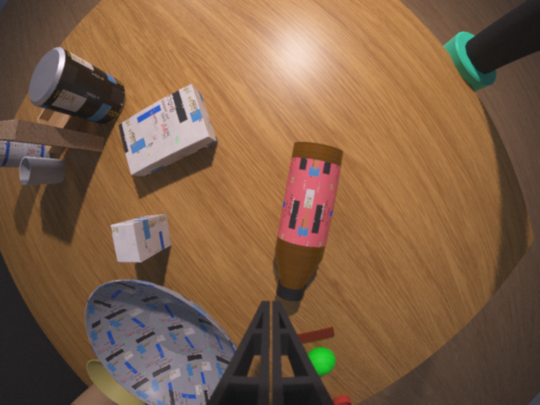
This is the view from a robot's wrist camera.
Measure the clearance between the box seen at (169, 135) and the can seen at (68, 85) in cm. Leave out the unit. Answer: 3.7
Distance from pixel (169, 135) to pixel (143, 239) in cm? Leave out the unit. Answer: 10.8
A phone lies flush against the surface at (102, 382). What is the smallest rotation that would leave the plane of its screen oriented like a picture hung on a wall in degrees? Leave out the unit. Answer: 33
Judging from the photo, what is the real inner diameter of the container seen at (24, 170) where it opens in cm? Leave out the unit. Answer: 3.6
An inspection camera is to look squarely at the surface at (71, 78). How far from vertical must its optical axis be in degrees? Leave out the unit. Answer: 90
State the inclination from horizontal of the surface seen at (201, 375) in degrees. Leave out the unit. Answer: 44
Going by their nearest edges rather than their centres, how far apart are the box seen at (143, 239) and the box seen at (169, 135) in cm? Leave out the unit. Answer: 4.8
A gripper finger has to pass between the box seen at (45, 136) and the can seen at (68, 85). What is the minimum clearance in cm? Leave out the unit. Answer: 1.8
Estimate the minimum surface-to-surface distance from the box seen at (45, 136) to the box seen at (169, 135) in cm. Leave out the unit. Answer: 5.2
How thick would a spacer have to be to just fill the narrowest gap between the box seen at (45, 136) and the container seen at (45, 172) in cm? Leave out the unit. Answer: 2.8
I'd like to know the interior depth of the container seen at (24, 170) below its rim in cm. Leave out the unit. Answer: 6.4
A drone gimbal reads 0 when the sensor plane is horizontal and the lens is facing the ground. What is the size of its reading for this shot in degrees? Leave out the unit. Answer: 6
